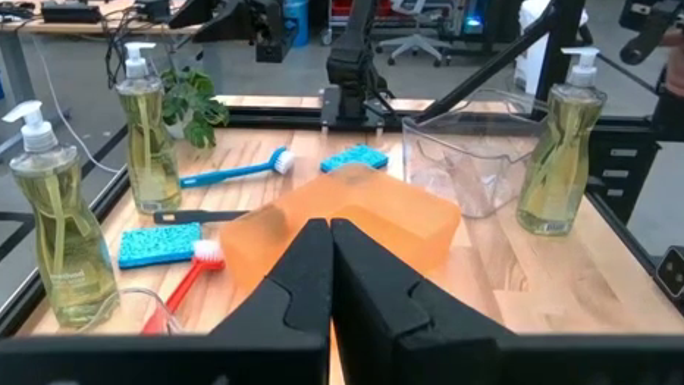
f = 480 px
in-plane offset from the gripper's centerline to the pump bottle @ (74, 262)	left by 23.1 cm and down by 20.7 cm
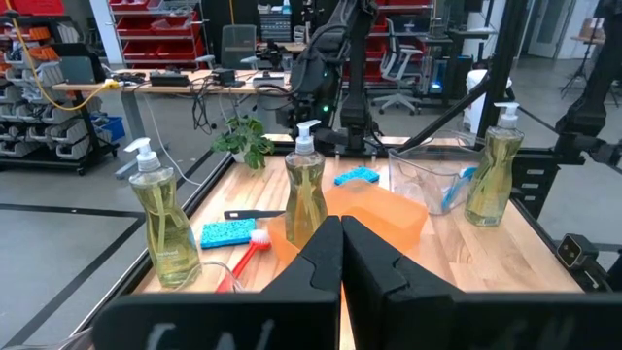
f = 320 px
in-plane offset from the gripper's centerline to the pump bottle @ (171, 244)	left by 23.1 cm and down by 20.7 cm
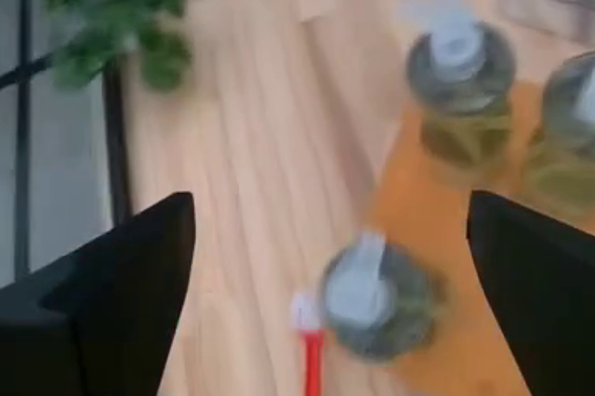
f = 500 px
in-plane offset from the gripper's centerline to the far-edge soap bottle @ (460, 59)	right by 7.9 cm and up by 0.1 cm
